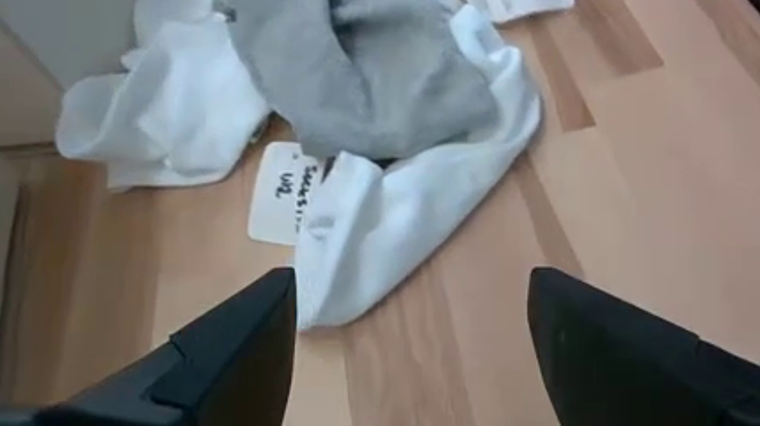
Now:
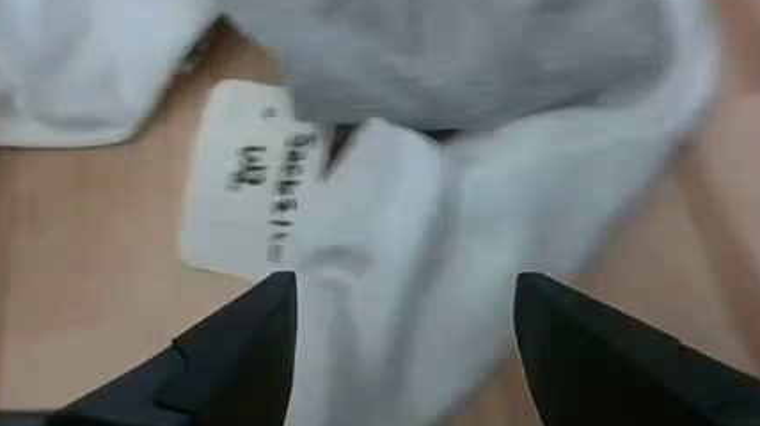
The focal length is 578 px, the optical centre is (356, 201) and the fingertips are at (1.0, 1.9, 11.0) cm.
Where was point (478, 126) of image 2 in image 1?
[401, 156]
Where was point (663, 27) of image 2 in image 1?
[497, 99]
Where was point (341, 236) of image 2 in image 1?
[325, 211]
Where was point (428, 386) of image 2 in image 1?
[368, 281]
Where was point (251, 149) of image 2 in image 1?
[285, 175]
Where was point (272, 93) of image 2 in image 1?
[296, 146]
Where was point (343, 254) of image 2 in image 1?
[324, 220]
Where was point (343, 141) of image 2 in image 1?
[330, 166]
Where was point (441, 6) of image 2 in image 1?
[380, 96]
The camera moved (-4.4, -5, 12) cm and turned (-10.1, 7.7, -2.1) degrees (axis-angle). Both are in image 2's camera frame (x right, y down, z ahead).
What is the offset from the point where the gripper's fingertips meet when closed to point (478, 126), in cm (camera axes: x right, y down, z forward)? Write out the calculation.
Same point in image 1: (401, 156)
Lens distortion: small
With the camera's turn undone = (401, 156) rotated by (10.1, -7.7, 2.1) degrees = (327, 51)
Disparity in x = 327 - 478 = -151 px
Pixels from centre = 327 - 356 = -29 px
Depth = (focal length * move right - pixels from centre * move ahead) / disparity = (578 * (-4.4) - (-29) * 12) / (-151) = (-2543.2 - (-348)) / (-151) = -2195.2 / (-151) = 14.5 cm
Right of the camera = (x - centre x) * depth / focal length = (478 - 356) * 14.5 / 578 = 3.1 cm
Down from the camera = (y - centre y) * depth / focal length = (126 - 201) * 14.5 / 578 = -1.9 cm
Offset = (right, down, depth) - fingertips = (3.1, -1.9, 14.5) - (1.0, 1.9, 11.0) = (2.1, -3.8, 3.5) cm
Between the fingers? no
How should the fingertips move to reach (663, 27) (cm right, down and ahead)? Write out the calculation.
Same point in image 1: (497, 99)
Lens distortion: small
With the camera's turn undone = (497, 99) rotated by (10.1, -7.7, 2.1) degrees = (427, -3)
Disparity in x = 427 - 663 = -236 px
Pixels from centre = 427 - 356 = 71 px
Depth = (focal length * move right - pixels from centre * move ahead) / disparity = (578 * (-4.4) - 71 * 12) / (-236) = (-2543.2 - 852) / (-236) = -3395.2 / (-236) = 14.4 cm
Right of the camera = (x - centre x) * depth / focal length = (663 - 356) * 14.4 / 578 = 7.6 cm
Down from the camera = (y - centre y) * depth / focal length = (27 - 201) * 14.4 / 578 = -4.3 cm
Offset = (right, down, depth) - fingertips = (7.6, -4.3, 14.4) - (1.0, 1.9, 11.0) = (6.6, -6.2, 3.4) cm
Between the fingers? no
